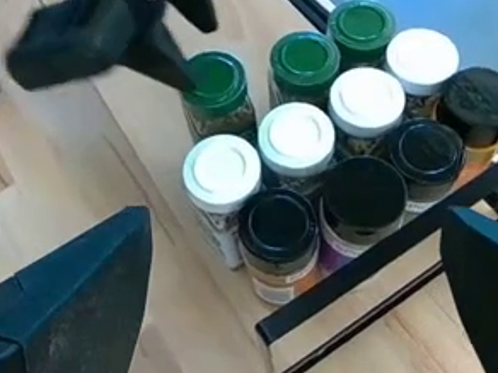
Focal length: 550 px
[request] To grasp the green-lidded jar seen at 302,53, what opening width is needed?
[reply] 4.3 cm
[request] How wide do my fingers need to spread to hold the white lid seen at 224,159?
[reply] 4.4 cm
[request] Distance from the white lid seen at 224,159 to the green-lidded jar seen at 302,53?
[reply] 9.0 cm
